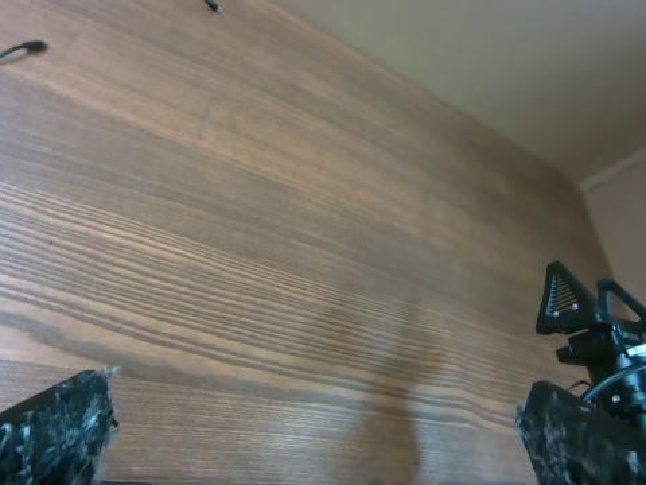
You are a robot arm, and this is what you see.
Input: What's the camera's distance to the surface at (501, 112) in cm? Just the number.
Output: 95
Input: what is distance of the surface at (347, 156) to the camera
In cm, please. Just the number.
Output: 66
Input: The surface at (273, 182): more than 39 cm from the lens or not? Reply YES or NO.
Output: YES
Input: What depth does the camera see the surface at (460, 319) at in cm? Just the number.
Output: 63
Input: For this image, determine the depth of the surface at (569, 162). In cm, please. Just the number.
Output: 107
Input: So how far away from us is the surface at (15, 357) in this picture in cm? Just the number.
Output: 33
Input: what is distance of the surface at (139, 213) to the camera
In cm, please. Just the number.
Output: 44
